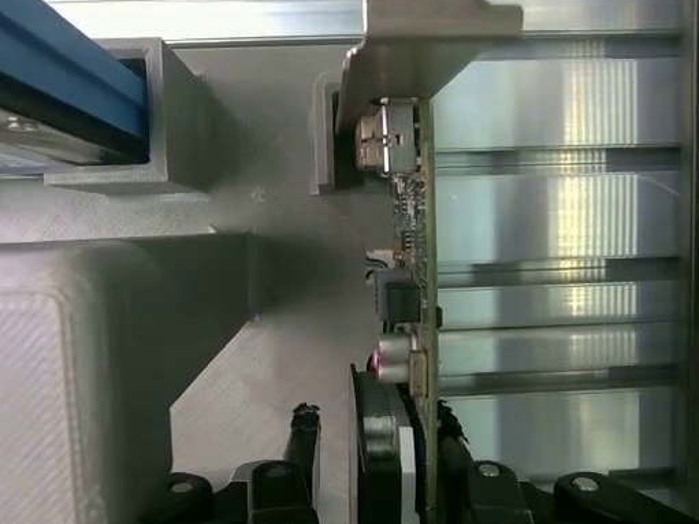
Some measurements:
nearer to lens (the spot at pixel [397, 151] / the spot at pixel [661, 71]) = spot at pixel [397, 151]
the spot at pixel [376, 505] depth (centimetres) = 11
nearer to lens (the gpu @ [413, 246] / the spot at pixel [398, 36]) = spot at pixel [398, 36]
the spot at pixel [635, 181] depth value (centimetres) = 19
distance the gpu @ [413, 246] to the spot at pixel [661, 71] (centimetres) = 13
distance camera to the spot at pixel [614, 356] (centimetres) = 20
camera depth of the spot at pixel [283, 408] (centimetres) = 19
